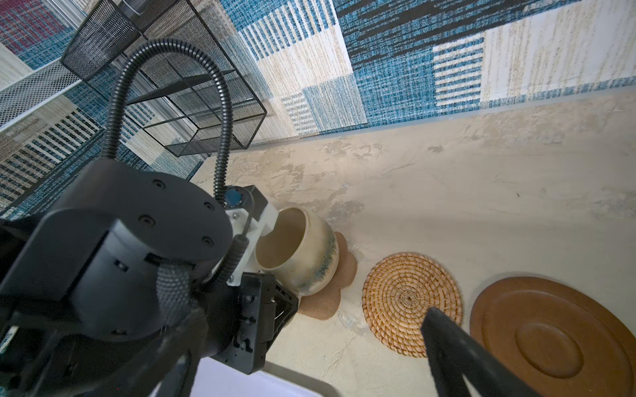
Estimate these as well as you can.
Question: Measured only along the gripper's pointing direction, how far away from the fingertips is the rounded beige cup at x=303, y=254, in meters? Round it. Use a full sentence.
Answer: The along-axis distance from the fingertips to the rounded beige cup at x=303, y=254 works out to 0.13 m.

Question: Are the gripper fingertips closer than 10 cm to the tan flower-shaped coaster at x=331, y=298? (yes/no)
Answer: No

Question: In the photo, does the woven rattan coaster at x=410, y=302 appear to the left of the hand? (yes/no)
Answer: No

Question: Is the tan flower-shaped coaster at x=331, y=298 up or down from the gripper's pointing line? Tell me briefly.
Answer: Go down.

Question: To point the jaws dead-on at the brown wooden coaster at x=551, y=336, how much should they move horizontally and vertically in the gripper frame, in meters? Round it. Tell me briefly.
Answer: Move 0.21 m right and 0.10 m down.

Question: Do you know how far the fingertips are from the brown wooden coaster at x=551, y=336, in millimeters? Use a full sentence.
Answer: The Euclidean distance from the gripper fingertips to the brown wooden coaster at x=551, y=336 is 237 mm.

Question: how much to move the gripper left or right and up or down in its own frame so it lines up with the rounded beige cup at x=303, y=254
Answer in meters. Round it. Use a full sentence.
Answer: It's 0.01 m left and 0.07 m down in the gripper's frame.

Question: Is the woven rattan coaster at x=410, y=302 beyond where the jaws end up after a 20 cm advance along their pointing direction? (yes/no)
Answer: No

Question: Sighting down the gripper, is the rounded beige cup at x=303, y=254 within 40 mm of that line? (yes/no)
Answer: No

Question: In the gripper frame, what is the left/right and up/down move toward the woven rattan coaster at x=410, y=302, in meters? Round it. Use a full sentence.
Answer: It's 0.11 m right and 0.13 m down in the gripper's frame.

